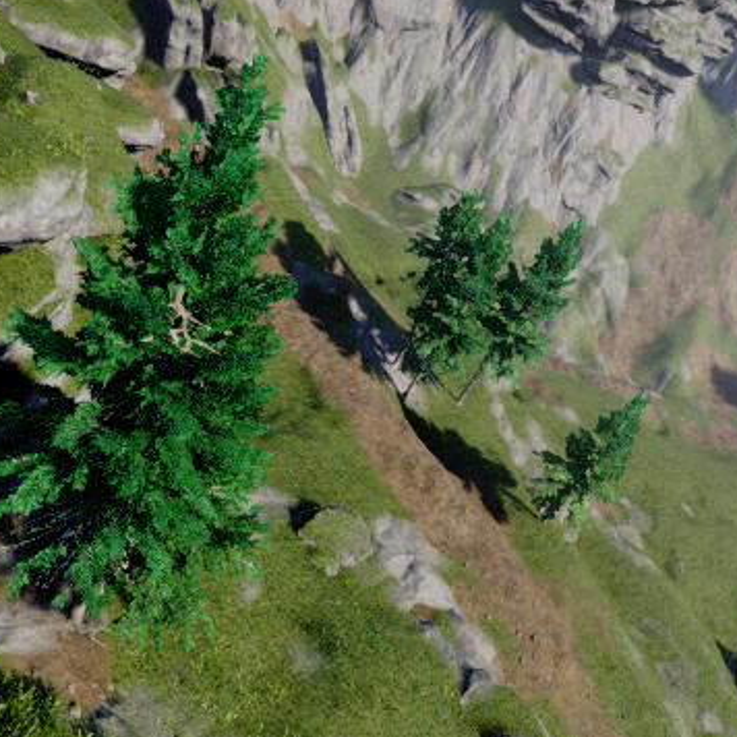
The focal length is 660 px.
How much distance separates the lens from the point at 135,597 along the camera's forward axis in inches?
592

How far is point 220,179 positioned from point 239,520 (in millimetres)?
8941

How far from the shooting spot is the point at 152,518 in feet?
41.3

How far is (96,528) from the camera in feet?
45.0

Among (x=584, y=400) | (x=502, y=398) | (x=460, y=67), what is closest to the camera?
(x=502, y=398)

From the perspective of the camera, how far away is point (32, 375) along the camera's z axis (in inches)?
770

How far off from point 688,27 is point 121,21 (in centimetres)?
6430

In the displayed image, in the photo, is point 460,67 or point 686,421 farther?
point 460,67

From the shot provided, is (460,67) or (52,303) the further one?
(460,67)

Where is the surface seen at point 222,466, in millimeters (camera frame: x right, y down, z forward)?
(-3156, 2065, 14516)

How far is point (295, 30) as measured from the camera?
66.0 meters

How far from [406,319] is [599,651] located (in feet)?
85.6

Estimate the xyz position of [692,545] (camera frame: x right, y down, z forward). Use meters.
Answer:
(25.13, 13.49, 52.62)

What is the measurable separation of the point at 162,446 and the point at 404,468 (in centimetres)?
2452

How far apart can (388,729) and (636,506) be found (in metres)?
38.9

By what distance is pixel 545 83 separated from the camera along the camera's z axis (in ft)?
247

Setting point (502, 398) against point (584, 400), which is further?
point (584, 400)

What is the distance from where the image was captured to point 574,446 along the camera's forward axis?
3683 centimetres

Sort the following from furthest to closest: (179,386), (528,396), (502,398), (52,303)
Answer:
(528,396) > (502,398) > (52,303) > (179,386)

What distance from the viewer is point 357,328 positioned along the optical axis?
42412mm

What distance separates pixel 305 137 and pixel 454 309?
34886mm

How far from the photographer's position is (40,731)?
1410cm

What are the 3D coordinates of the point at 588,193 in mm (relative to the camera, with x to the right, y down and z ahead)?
(26363, -21161, 77892)
